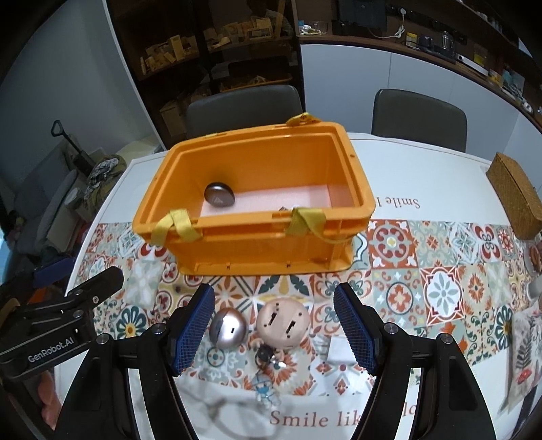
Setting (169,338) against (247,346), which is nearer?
(169,338)

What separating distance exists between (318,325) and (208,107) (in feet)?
2.160

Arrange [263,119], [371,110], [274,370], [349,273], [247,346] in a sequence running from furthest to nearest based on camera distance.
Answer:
[371,110], [263,119], [349,273], [247,346], [274,370]

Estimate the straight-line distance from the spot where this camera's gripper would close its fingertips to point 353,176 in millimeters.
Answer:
170

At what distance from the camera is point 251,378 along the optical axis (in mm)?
241

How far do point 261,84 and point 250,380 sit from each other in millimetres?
1105

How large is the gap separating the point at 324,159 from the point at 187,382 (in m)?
0.432

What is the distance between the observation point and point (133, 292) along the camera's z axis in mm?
335

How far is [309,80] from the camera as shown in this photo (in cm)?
69.8

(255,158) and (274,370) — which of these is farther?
(255,158)

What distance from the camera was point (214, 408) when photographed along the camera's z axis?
217mm

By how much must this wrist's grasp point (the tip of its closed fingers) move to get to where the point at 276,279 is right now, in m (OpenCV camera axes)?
(0.002, 0.036, 0.192)

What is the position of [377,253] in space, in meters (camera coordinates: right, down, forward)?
(0.173, 0.033, 0.319)

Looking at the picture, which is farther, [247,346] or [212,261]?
[212,261]

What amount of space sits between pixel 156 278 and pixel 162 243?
0.158 m

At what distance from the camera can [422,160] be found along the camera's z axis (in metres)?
0.431

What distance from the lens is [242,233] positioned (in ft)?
0.753

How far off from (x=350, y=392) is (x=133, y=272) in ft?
1.462

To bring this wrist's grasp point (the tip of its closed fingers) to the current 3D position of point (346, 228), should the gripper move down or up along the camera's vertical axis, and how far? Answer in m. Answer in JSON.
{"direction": "up", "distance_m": 0.041}

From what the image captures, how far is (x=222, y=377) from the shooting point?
24.5 centimetres

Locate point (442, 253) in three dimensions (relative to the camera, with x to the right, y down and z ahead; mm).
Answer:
(315, 38, 295)

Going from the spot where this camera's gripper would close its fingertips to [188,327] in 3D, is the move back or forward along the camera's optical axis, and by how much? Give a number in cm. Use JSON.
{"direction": "back", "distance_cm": 4.8}

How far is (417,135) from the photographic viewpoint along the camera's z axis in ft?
1.554

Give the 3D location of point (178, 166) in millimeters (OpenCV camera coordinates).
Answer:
(-164, -114, 319)

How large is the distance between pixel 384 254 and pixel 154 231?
0.342 m

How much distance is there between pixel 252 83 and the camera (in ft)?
2.848

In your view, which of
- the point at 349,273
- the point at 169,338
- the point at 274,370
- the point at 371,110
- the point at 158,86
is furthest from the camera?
the point at 158,86
